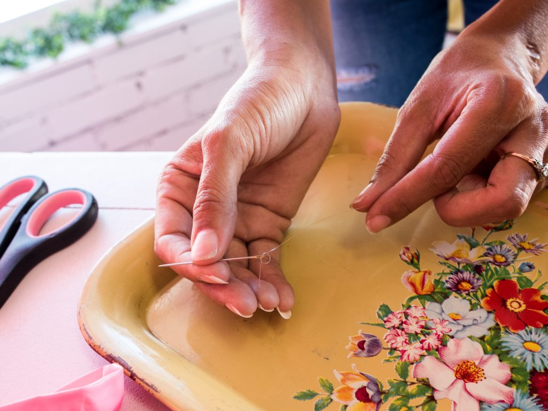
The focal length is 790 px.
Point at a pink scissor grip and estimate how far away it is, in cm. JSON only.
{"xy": [52, 208], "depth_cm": 44.7}
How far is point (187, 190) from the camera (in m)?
0.396
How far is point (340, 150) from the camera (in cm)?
44.8
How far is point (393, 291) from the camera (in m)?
0.363
